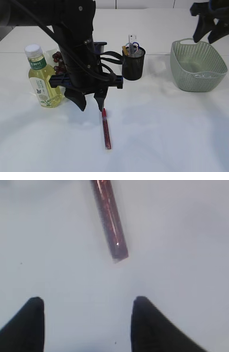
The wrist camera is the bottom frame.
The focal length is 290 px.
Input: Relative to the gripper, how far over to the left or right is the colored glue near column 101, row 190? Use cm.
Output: right 1.1 cm
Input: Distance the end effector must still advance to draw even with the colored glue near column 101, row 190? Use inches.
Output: about 4.7 in
